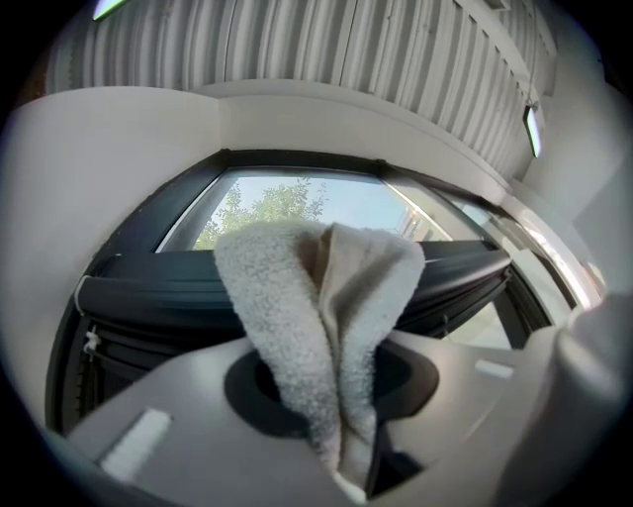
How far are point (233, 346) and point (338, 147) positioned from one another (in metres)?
0.975

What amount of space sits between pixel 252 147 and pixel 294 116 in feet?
0.885

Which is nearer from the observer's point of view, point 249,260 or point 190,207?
point 249,260

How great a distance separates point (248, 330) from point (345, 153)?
3.221ft

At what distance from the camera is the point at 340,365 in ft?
0.225

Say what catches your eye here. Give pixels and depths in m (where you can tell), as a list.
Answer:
- dark crossbar (148,293)
- cloth (316,317): 0.069 m

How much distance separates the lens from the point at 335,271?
76 mm

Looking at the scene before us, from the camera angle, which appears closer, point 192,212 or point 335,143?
point 192,212

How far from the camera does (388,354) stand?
0.063m

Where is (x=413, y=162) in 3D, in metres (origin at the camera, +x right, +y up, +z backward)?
(0.691, 0.662, -0.909)

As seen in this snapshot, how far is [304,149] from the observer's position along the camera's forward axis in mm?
732

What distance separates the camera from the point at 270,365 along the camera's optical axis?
6.2 centimetres

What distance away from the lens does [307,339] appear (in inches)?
2.54

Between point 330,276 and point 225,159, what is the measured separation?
32.41 inches

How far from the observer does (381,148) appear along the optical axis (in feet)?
2.664

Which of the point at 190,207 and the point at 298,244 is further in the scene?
the point at 190,207

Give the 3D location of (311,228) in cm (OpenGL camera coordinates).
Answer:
(-0.5, 1.3, -8.2)

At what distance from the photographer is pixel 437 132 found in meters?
0.791
